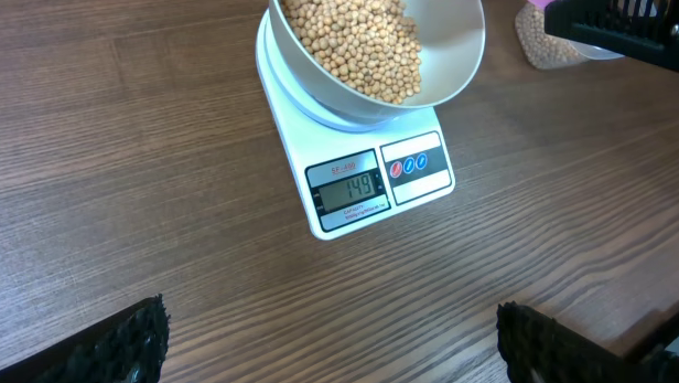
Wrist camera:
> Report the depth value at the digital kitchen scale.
I'd estimate 28.9 cm.
